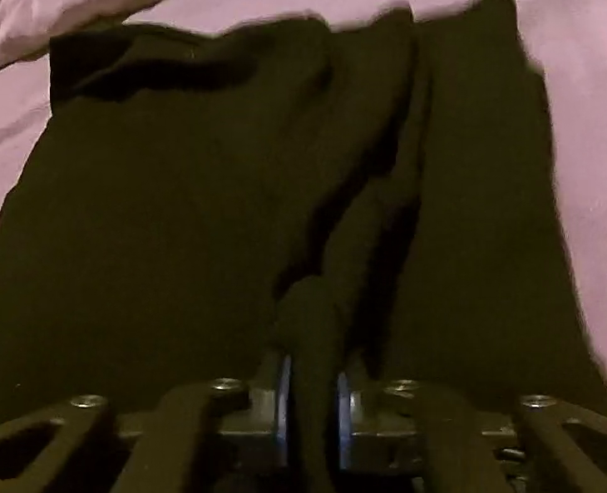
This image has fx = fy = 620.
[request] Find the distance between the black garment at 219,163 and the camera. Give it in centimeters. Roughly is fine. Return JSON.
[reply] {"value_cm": 22}
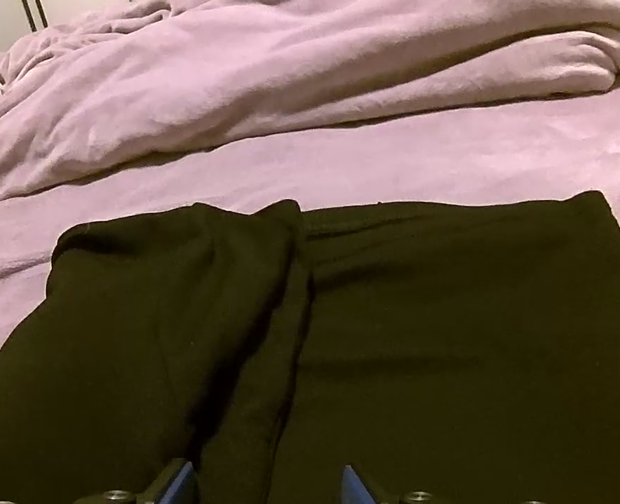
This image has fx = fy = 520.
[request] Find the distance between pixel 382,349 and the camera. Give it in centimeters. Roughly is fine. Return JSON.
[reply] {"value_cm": 21}
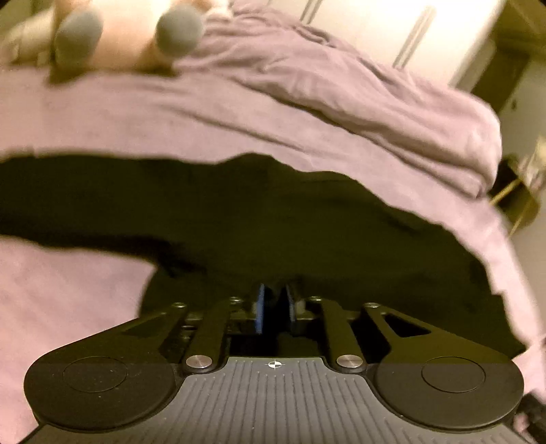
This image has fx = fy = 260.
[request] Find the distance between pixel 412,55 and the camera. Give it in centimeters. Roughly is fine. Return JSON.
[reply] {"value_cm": 146}
